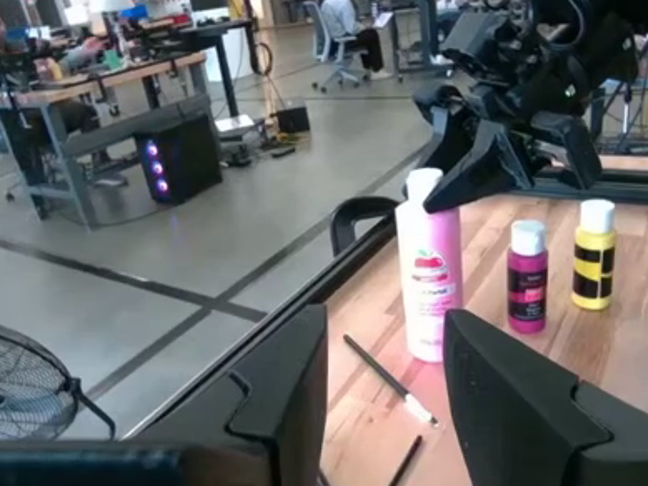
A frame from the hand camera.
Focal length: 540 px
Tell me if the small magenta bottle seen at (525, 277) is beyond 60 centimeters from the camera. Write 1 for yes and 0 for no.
0

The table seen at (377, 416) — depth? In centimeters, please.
Depth: 41.2 centimeters.

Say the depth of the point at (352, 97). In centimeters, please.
552.8 centimeters, roughly.

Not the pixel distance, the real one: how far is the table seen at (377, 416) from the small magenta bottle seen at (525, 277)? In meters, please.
approx 0.171 meters

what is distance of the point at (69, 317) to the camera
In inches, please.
Somewhere near 94.1 inches.

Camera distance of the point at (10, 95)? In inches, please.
It's roughly 124.9 inches from the lens.

